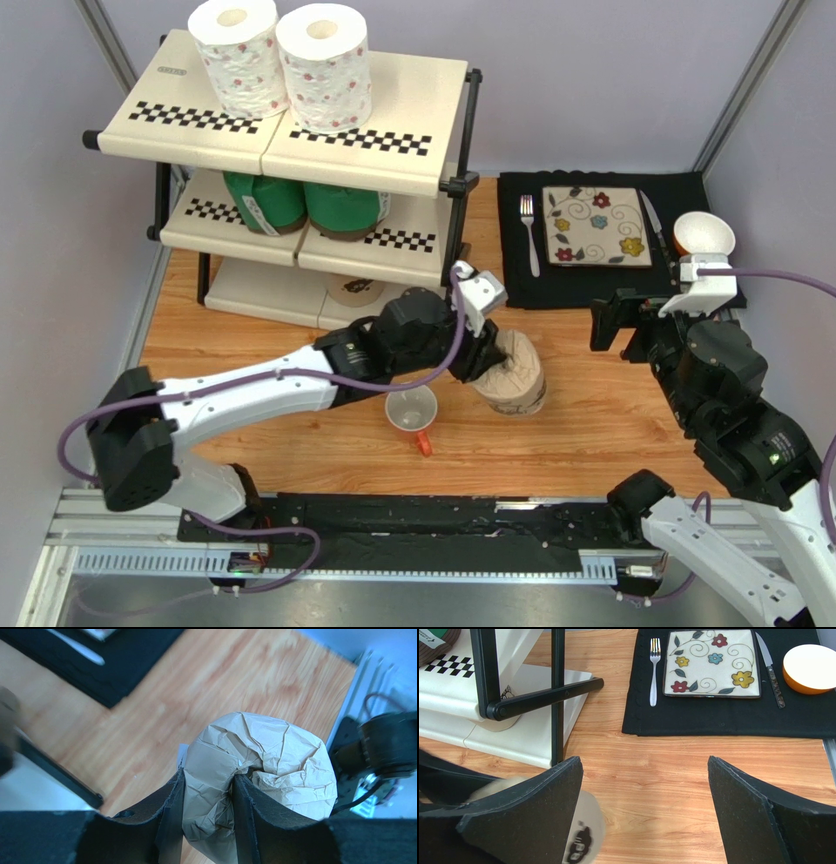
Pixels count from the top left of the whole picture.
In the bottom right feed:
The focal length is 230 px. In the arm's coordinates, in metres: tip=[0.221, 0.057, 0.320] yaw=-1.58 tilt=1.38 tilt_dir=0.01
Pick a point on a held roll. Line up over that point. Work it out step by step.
Held roll: pixel (587, 833)
Going straight down, the gripper lands at: (664, 826)
Offset right in the image: about -0.076 m
Offset up in the image: about -0.031 m
Image right, in the arm's axes = (cos(yaw), sin(yaw)) = (cos(-1.58), sin(-1.58)) = (-0.009, -1.000)
Image up, in the arm's axes = (-sin(yaw), cos(yaw)) = (1.000, -0.009)
Move = offset right * image right + offset up * image up = -0.076 * (-0.009, -1.000) + (-0.031) * (1.000, -0.009) = (-0.030, 0.076) m
Target = tip + move = (0.221, 0.057) + (-0.030, 0.076) = (0.191, 0.133) m
Distance to move = sqrt((-0.030)^2 + 0.076^2) = 0.082 m
Lined up already (within 0.02 m)? 0.082 >= 0.02, so no
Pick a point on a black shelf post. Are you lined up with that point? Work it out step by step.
Black shelf post: pixel (558, 686)
Going straight down, the gripper lands at: (664, 826)
Offset right in the image: about -0.180 m
Offset up in the image: about 0.226 m
Image right, in the arm's axes = (cos(yaw), sin(yaw)) = (cos(-1.58), sin(-1.58)) = (-0.009, -1.000)
Image up, in the arm's axes = (-sin(yaw), cos(yaw)) = (1.000, -0.009)
Move = offset right * image right + offset up * image up = -0.180 * (-0.009, -1.000) + 0.226 * (1.000, -0.009) = (0.228, 0.178) m
Target = tip + move = (0.221, 0.057) + (0.228, 0.178) = (0.449, 0.235) m
Distance to move = sqrt(0.228^2 + 0.178^2) = 0.289 m
Lined up (within 0.02 m)? 0.289 >= 0.02, so no
